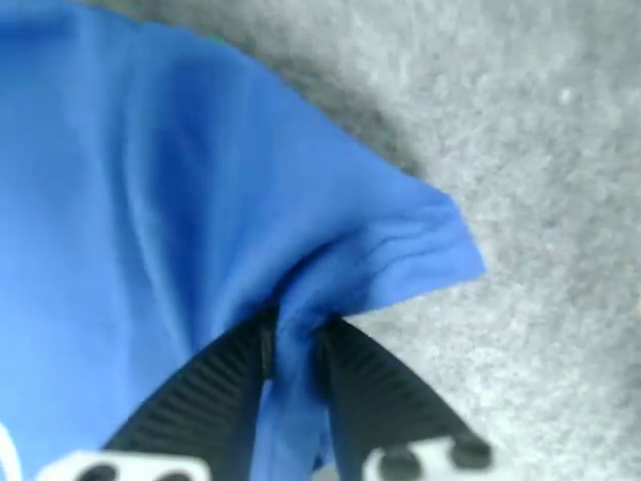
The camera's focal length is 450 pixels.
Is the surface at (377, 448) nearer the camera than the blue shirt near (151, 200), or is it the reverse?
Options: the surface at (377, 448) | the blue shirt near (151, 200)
the surface at (377, 448)
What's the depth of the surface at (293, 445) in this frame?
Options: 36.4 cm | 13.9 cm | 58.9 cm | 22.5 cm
13.9 cm
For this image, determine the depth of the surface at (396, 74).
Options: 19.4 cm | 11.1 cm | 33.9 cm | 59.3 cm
11.1 cm
